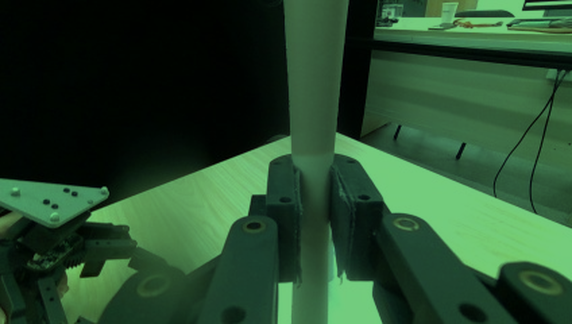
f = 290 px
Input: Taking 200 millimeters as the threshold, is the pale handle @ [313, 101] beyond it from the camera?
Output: no
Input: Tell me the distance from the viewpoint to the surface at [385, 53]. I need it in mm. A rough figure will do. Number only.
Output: 1681
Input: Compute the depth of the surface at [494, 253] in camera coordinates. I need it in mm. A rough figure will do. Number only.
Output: 347
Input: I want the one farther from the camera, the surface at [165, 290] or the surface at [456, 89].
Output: surface at [456, 89]
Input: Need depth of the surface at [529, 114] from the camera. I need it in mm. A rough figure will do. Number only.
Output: 1227
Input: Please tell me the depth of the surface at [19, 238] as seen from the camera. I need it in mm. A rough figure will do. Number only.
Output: 235
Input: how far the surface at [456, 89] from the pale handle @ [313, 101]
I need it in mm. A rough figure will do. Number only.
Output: 1623
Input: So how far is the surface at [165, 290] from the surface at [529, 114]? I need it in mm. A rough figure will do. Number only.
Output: 1591
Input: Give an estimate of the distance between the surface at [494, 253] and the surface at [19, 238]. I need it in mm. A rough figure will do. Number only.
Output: 479
